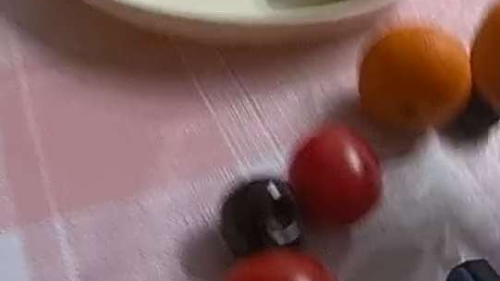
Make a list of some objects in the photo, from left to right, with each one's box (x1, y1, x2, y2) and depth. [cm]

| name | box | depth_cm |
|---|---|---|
| dark round fruit | [220, 177, 302, 257] | 14.8 |
| red cherry tomato | [288, 124, 382, 226] | 15.7 |

